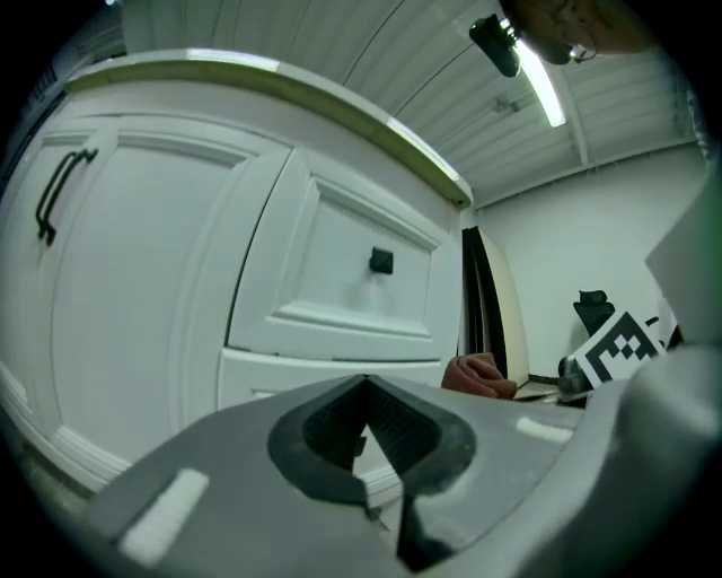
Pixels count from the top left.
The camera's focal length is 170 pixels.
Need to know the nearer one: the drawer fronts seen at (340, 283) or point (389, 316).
The drawer fronts seen at (340, 283) is closest.
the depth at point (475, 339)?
Point (475, 339) sits about 144.8 cm away.
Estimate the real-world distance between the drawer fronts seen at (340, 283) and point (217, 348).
About 13.7 cm.
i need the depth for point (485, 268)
152.8 cm.
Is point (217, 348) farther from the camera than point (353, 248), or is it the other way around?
Point (353, 248) is farther.
